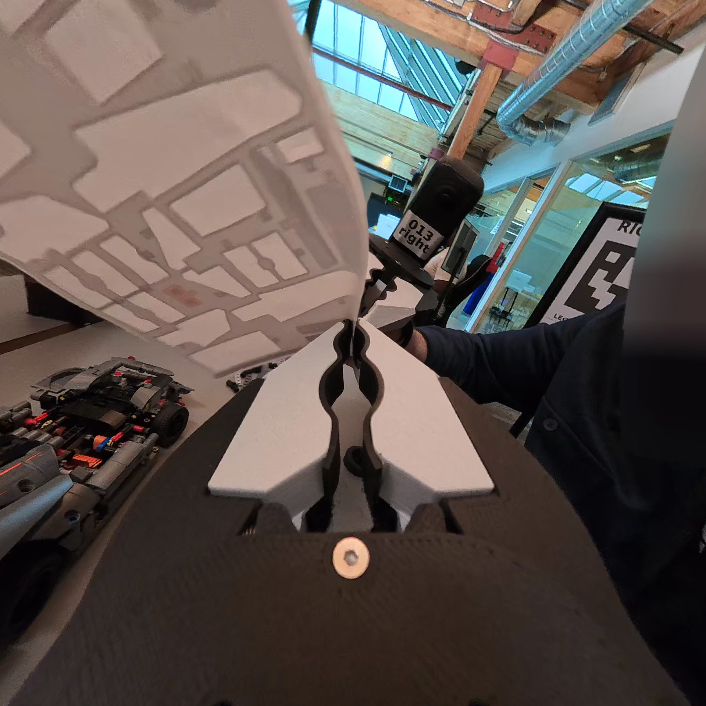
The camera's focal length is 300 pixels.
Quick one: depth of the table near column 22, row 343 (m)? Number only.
0.371
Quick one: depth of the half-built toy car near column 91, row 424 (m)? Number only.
0.271
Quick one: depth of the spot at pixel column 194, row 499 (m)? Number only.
0.062
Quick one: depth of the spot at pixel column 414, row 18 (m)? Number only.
3.114
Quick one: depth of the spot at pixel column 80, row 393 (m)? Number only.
0.290
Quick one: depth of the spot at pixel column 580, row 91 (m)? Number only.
3.179
